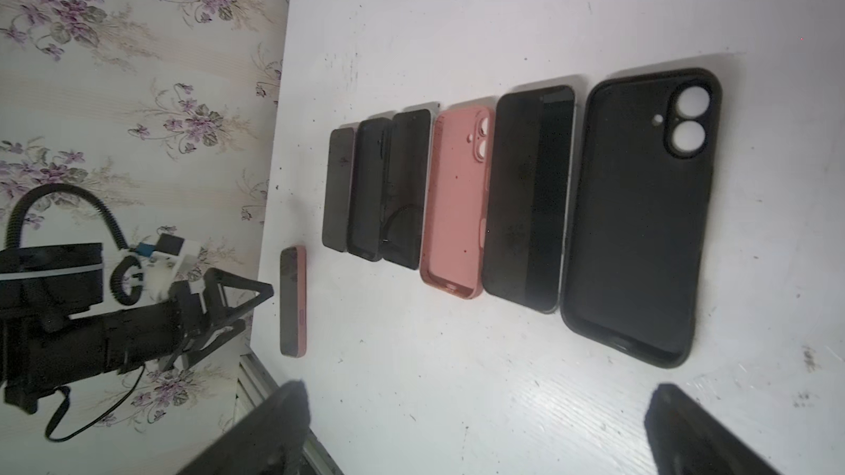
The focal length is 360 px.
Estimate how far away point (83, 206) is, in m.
0.548
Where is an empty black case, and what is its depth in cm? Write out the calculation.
Pixel: (641, 218)
Edges: (574, 205), (706, 221)
Size in pixels = sqrt((706 - 574)^2 + (221 - 205)^2) = 133 px
True size ≈ 7.4 cm
Depth = focal length * true size / size in pixels = 360 * 7.4 / 133 = 20.0 cm
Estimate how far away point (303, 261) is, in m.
0.527
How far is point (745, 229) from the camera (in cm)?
17.7
